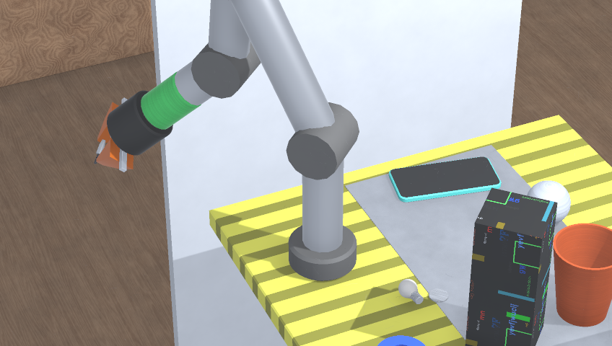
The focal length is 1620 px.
Distance to pixel x=143, y=57 exceeds distance to the phone located at x=444, y=179 by how much?
A) 4.87 metres
B) 2.75 metres
C) 1.56 metres
D) 8.62 metres
-> C) 1.56 metres
Calculate the distance from the box located at x=509, y=269 to the coin located at x=438, y=295.
A) 0.35 metres
B) 0.19 metres
-> B) 0.19 metres
I need to know: is the coin located at x=438, y=295 over 1.1 metres from the camera?
A) No
B) Yes
-> B) Yes
The cup located at x=579, y=282 and pixel x=195, y=303: how much farther off is the second one?
A) 0.89 metres
B) 0.52 metres
-> B) 0.52 metres
